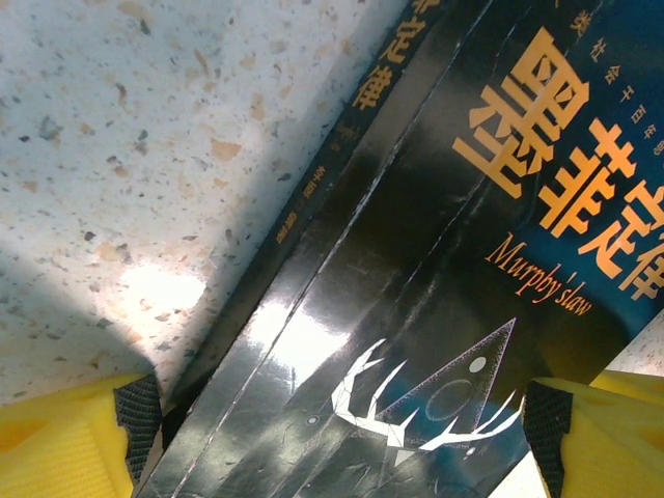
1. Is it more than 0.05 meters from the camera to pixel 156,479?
Yes
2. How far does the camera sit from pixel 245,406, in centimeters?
Estimated at 9.0 centimeters.
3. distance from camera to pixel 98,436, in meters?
About 0.073 meters.
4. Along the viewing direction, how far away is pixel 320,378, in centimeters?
Close to 9.5 centimeters.
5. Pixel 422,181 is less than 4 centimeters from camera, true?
No
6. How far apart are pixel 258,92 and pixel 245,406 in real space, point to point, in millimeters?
About 66 millimeters apart.
